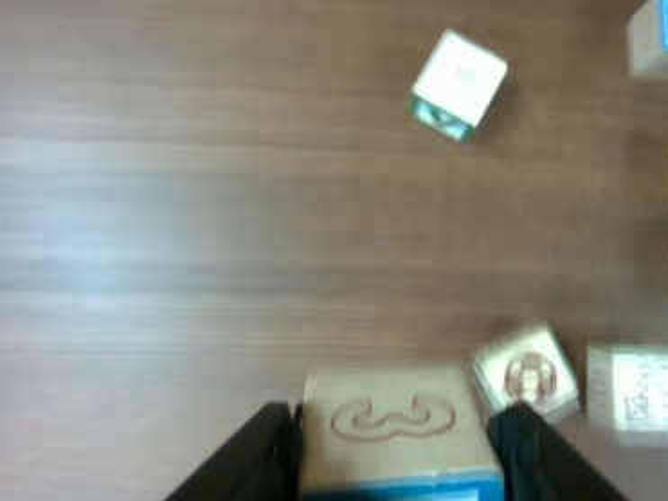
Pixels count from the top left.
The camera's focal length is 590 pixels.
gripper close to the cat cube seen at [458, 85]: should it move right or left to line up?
Right
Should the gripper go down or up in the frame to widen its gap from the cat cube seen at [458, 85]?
Down
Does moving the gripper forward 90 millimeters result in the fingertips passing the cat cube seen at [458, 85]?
No
